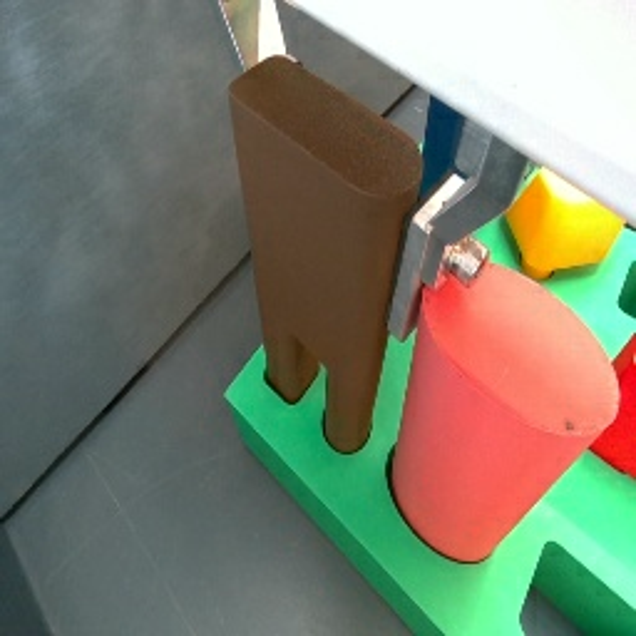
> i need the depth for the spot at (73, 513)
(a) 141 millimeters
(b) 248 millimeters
b
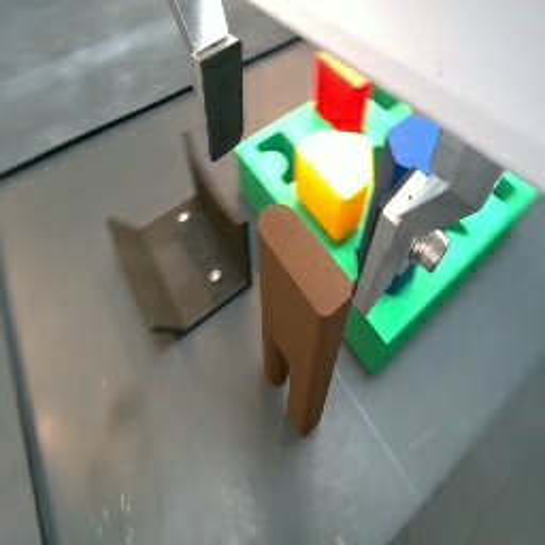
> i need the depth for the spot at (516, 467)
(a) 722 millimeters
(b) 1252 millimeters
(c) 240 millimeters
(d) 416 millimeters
c
